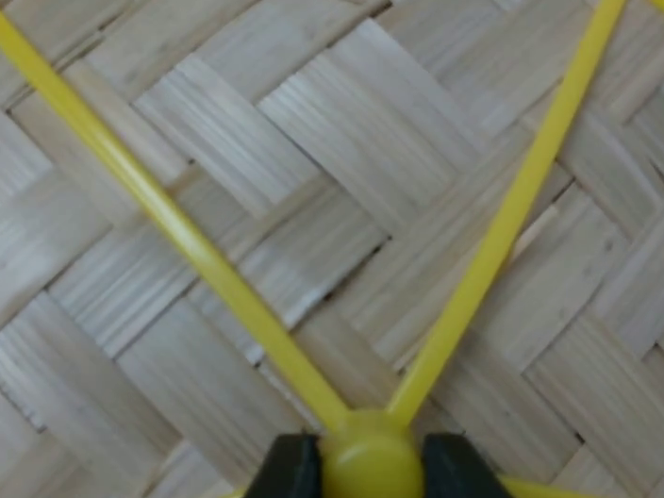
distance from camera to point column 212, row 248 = 130 mm
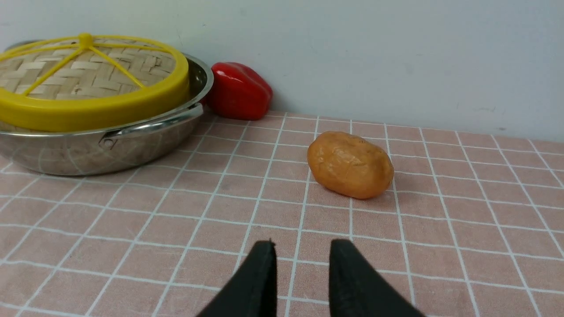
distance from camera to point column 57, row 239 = 353 mm
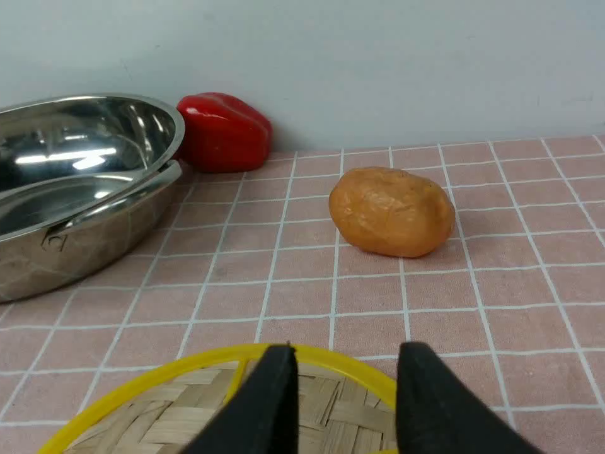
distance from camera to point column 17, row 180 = 568 mm
